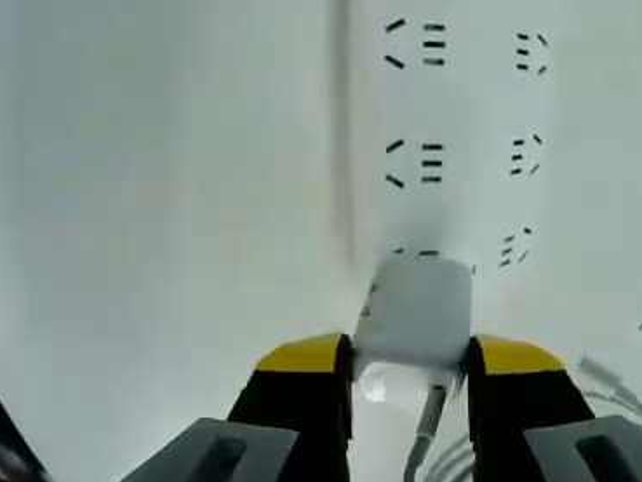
the spot at x=362, y=247 depth from viewpoint ... 0.178 m
3D dist the power strip near x=449, y=68 to the white charger near x=413, y=317 ... 0.086 m
distance between the spot at x=394, y=371 and the spot at x=216, y=453 ... 0.056 m
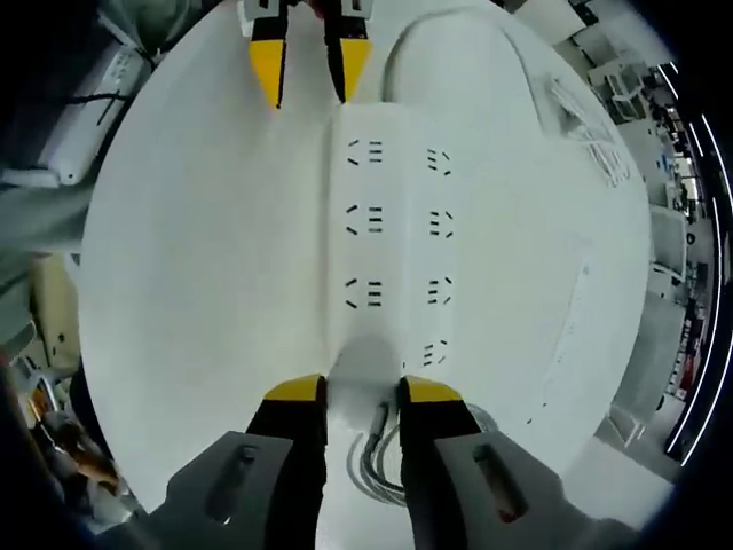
the big white desk near x=195, y=252 depth from viewpoint ... 0.151 m
3D dist the power strip near x=389, y=230 to the big white desk near x=195, y=252 ... 0.145 m
distance between the spot at x=428, y=156 and the spot at x=266, y=187 ... 0.116 m
